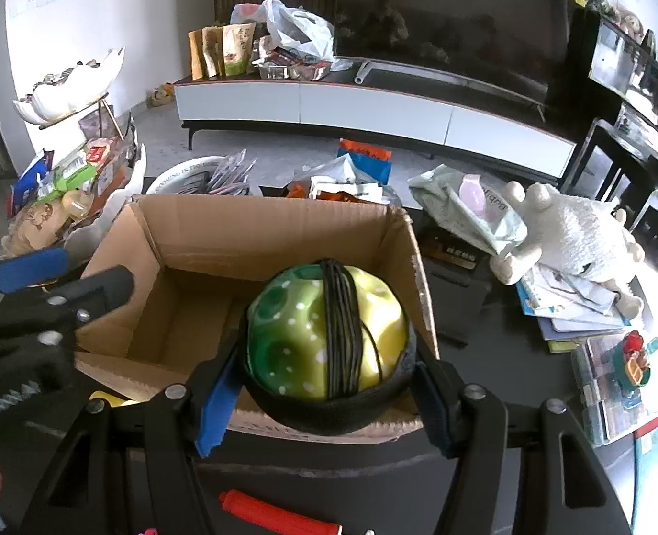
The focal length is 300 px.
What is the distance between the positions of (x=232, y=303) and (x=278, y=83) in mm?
1107

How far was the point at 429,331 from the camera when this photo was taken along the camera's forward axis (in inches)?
5.83

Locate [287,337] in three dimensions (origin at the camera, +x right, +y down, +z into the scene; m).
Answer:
(-0.011, 0.019, 0.078)

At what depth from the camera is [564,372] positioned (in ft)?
0.886

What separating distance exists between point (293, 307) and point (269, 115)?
1326 mm

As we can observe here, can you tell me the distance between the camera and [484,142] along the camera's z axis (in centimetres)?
107.2

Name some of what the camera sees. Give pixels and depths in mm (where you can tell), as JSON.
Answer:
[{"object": "plush sheep", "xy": [574, 233], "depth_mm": 283}, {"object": "green spotted ball", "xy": [294, 333], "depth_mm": 78}, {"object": "red pump", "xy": [285, 519]}]

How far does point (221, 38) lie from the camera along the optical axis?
0.960 meters

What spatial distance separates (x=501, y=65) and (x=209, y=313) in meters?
1.555

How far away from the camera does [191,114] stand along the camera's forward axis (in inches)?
48.09

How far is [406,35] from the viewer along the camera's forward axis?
1003mm

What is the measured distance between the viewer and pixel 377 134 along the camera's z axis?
46.26 inches

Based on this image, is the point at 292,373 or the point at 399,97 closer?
the point at 292,373

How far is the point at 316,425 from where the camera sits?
0.078m

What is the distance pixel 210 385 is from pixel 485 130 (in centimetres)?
133.3

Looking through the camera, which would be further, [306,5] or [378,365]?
[306,5]

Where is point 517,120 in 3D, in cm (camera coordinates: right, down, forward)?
(81.1, -61.7, 95.7)

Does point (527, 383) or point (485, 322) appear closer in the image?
point (527, 383)
